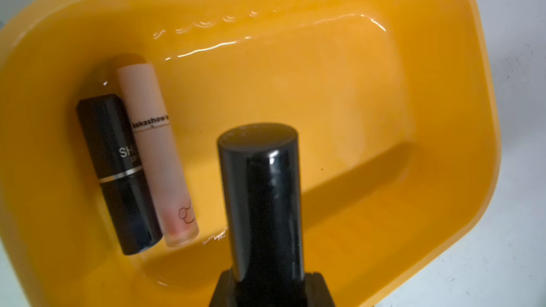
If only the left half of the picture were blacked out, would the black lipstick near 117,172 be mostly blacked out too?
Yes.
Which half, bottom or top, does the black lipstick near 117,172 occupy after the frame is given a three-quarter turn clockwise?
Bottom.
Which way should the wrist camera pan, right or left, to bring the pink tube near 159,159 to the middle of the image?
Left.
